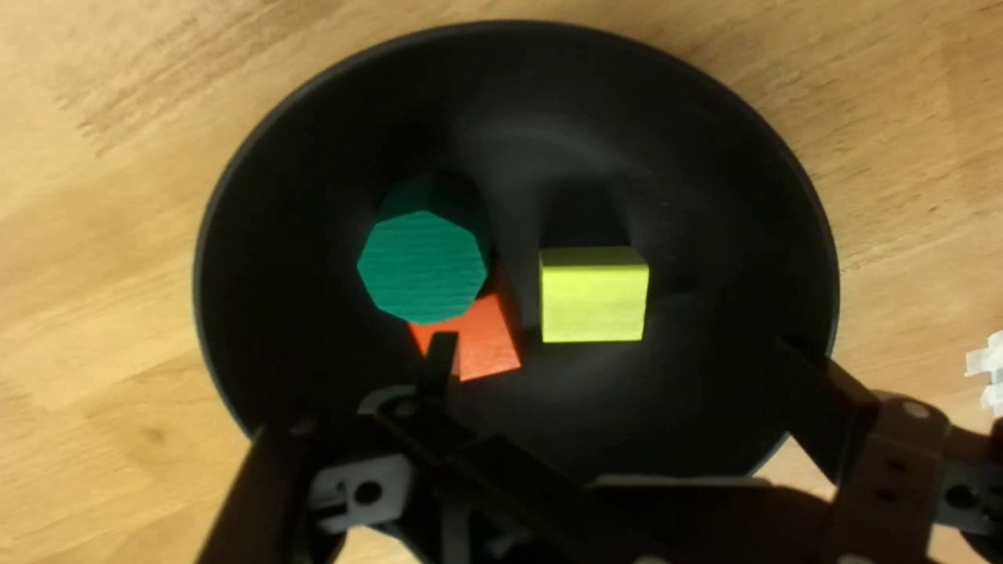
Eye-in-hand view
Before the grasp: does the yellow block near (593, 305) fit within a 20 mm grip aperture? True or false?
false
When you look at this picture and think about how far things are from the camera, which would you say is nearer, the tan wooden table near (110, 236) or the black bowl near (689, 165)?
the black bowl
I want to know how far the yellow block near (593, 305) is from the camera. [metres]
around 0.192 m
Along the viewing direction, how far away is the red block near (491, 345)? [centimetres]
around 19.8 cm
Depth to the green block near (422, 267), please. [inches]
around 6.8 in
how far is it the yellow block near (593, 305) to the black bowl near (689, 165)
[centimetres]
around 5.3 cm
